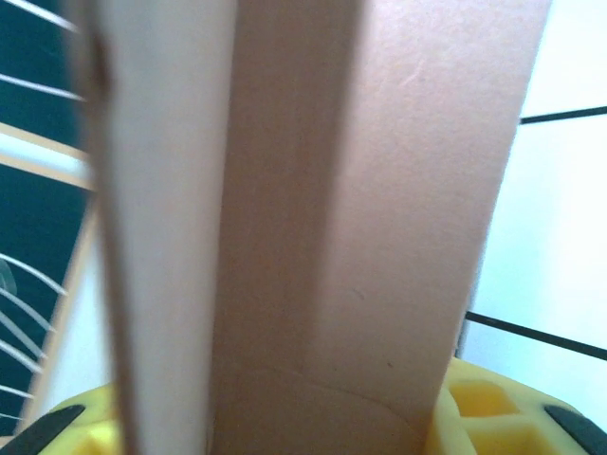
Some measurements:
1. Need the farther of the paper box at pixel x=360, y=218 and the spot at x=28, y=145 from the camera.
Farther: the spot at x=28, y=145
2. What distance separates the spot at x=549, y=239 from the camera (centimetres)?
It's roughly 16.1 cm from the lens.
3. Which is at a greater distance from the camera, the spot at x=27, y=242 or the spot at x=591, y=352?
Probably the spot at x=27, y=242.
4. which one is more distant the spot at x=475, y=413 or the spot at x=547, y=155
The more distant is the spot at x=547, y=155.
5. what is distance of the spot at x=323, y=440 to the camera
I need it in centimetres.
It's 6.3 cm away.
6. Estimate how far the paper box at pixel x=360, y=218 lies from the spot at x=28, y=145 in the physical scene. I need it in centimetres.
Just about 49.9 cm.
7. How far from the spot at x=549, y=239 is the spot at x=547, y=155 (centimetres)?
About 4.0 cm, straight-line.
